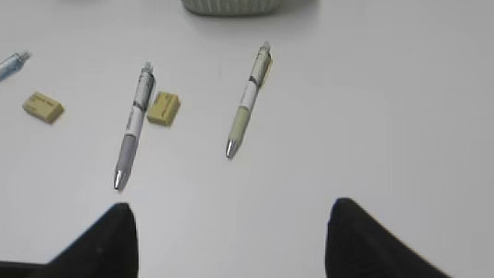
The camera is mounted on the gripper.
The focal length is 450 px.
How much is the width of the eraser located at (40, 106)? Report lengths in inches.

0.9

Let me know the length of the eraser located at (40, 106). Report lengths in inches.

1.3

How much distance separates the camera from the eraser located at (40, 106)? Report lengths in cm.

44.0

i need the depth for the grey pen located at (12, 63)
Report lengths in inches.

18.7

